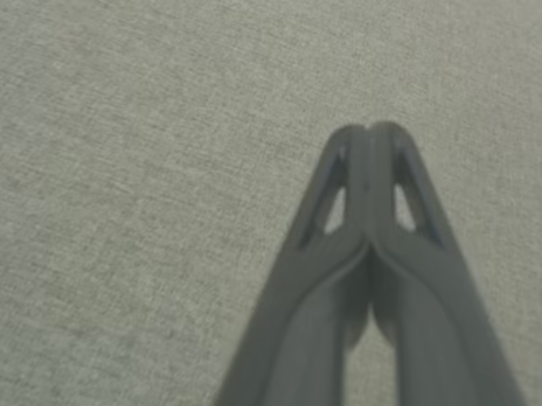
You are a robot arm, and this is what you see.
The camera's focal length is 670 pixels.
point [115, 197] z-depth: 9.0 in.
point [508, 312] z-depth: 9.2 in.
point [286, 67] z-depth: 11.4 in.
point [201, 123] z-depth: 10.1 in.
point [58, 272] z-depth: 8.3 in.
